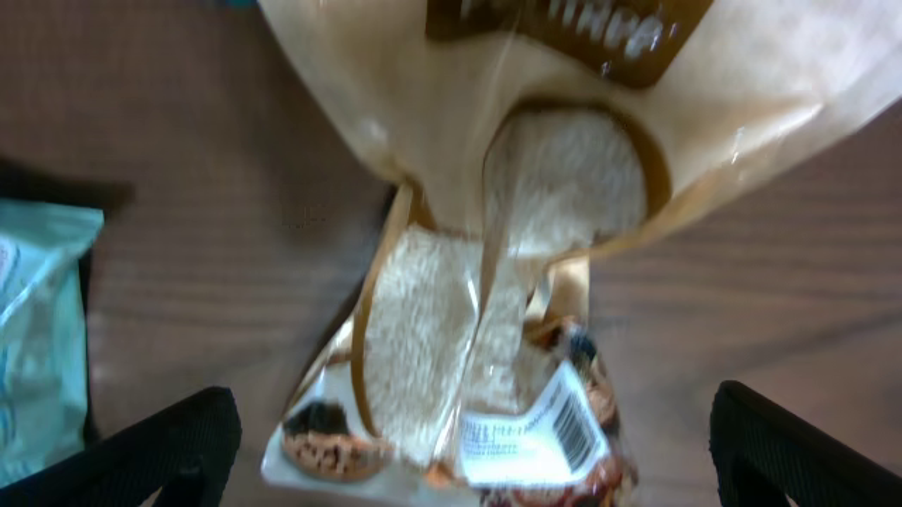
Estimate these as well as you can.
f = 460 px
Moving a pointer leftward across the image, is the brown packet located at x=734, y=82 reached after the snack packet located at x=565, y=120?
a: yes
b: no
b
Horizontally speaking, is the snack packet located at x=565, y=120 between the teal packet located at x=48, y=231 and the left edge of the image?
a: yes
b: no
b
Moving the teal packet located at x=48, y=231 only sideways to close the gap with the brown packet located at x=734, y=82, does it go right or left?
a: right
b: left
a
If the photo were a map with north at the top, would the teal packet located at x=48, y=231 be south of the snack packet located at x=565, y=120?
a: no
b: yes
b
